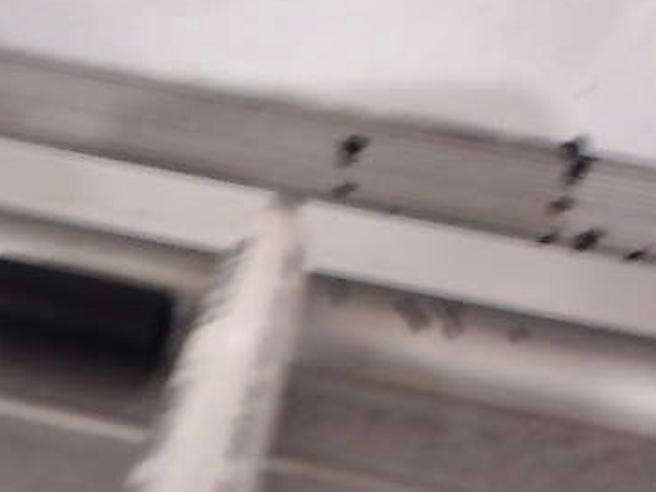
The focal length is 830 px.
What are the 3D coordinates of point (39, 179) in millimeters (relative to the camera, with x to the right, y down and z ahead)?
(-55, -13, 155)

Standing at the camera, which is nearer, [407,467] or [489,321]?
[407,467]

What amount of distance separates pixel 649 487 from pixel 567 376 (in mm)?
23

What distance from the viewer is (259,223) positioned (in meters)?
0.151

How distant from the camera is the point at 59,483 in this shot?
4.61 inches

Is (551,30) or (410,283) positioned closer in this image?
(551,30)

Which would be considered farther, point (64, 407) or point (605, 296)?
point (605, 296)

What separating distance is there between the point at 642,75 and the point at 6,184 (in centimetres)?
11.4

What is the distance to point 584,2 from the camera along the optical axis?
0.131 meters

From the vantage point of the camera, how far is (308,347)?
150 mm

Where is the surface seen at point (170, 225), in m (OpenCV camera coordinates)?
(-0.030, -0.004, 0.156)

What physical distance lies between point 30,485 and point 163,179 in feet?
0.199

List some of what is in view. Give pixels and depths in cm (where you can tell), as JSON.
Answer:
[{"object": "slim white-barrelled marker", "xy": [203, 458]}, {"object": "short black cylindrical cap", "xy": [73, 310], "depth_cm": 13.6}]

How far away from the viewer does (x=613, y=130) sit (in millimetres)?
142

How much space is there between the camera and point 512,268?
5.99 inches

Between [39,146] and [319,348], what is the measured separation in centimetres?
6.4

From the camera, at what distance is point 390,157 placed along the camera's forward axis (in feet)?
0.475

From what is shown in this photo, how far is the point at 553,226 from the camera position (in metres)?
0.148
